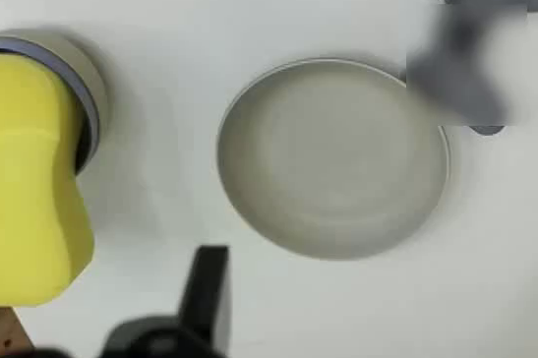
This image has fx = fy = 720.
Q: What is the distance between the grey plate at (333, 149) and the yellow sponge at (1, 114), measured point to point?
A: about 31.4 centimetres
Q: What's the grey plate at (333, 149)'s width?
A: about 22.2 centimetres
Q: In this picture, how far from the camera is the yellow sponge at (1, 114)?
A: about 60.7 centimetres
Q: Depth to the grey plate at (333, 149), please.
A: about 73.2 centimetres
